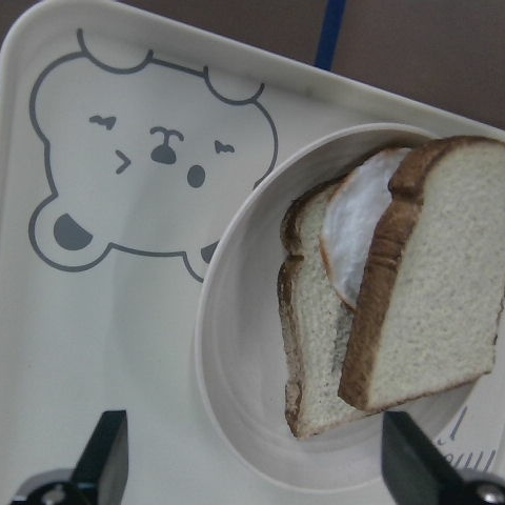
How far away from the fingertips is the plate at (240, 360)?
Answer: around 9.9 centimetres
